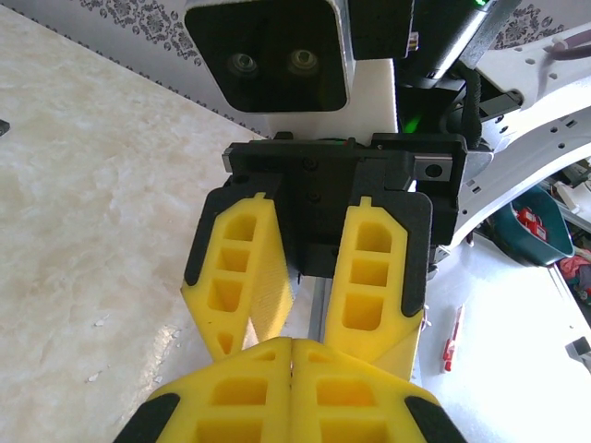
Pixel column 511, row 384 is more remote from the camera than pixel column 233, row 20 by 44.2 centimeters.
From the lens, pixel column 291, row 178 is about 14.2 centimeters away.
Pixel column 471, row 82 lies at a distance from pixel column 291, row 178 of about 12.8 centimeters.
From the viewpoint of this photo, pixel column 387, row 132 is 14.3 centimeters away.
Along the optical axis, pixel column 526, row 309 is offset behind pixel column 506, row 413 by 19.5 centimeters.
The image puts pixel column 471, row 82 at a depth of 19.7 centimeters.
